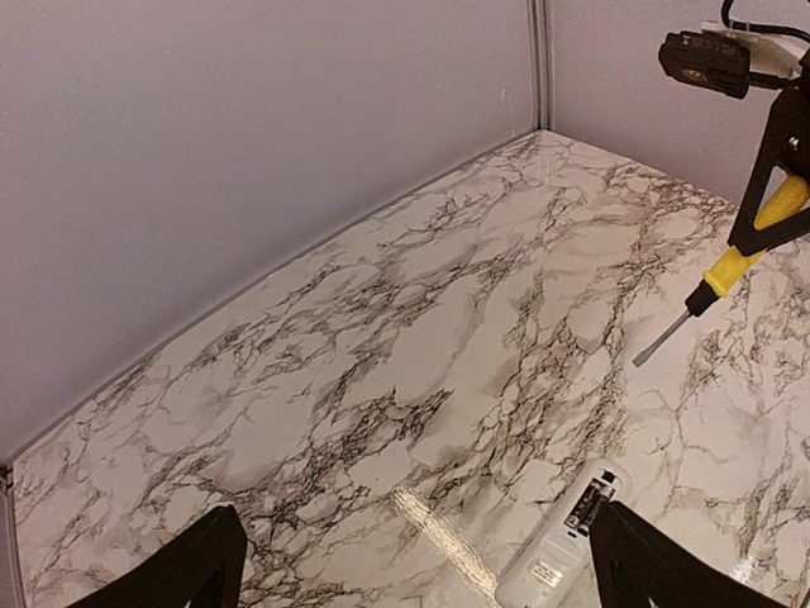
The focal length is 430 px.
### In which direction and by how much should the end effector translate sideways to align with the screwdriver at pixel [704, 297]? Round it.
16 cm right

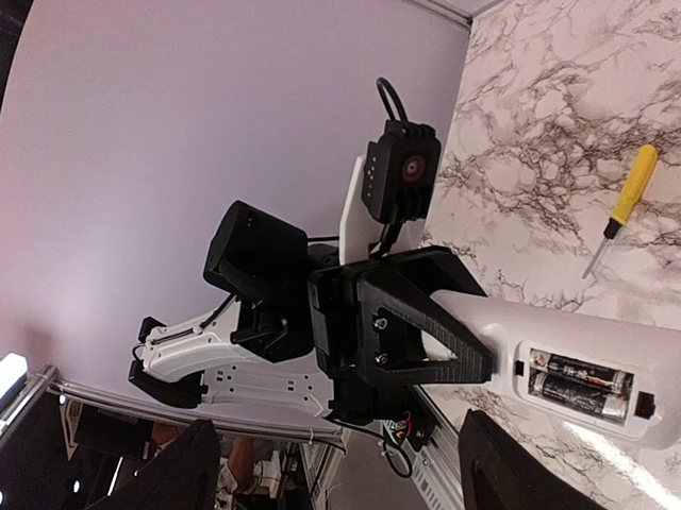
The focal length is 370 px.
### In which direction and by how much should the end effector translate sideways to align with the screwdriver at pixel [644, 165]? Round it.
29 cm right

